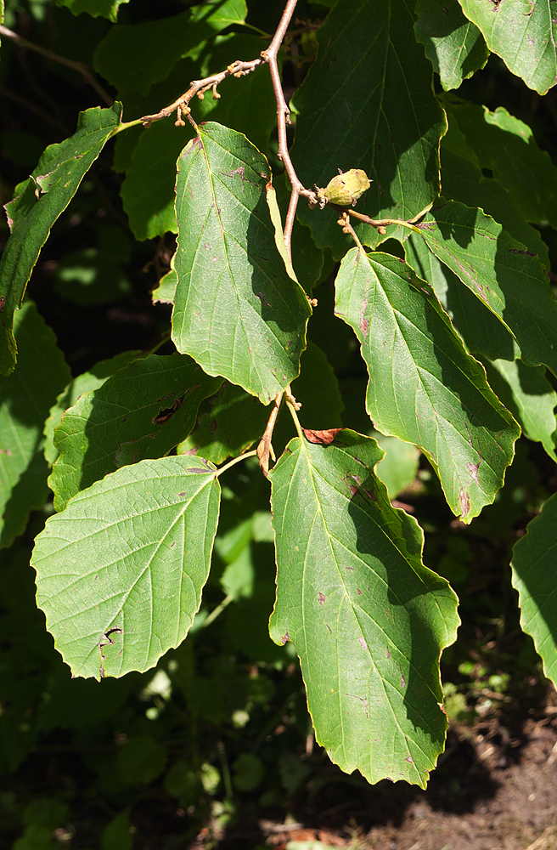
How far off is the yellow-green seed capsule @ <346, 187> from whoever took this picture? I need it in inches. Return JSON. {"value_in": 10.1}
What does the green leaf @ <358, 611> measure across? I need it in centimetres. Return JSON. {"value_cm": 5.0}
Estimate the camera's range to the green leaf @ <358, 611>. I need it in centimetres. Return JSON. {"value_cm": 25.4}
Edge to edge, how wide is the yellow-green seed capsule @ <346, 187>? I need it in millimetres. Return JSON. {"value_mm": 9}
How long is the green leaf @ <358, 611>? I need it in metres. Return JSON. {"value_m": 0.095}
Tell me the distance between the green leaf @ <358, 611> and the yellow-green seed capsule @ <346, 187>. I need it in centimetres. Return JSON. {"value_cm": 11.8}
